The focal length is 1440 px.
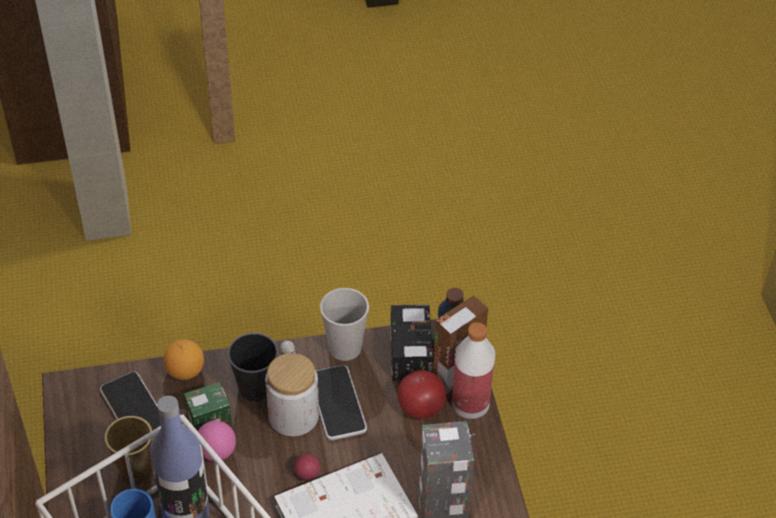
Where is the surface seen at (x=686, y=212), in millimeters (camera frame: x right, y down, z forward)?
(849, -132, 4095)

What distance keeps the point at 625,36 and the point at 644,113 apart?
1.180 feet

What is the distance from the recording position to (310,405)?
7.842 ft

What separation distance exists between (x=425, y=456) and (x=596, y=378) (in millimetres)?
1574

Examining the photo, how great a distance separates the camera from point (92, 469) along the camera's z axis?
7.236 feet

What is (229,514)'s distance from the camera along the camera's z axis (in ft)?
7.62

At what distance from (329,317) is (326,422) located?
0.631ft

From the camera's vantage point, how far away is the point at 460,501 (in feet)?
7.42

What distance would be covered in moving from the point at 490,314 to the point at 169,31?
1504mm

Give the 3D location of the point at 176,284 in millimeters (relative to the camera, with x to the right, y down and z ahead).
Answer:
(-570, 69, 3888)

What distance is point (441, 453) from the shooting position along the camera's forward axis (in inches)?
86.05

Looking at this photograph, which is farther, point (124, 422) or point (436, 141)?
point (436, 141)

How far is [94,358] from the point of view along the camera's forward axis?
146.42 inches

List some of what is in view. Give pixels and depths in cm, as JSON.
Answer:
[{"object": "phone", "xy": [131, 399], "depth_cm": 247.3}]

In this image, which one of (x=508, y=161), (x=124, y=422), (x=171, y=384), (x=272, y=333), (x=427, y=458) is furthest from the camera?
(x=508, y=161)

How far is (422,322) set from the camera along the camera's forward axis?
251.8cm

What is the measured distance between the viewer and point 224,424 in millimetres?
2381

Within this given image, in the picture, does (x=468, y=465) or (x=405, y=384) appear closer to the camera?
(x=468, y=465)
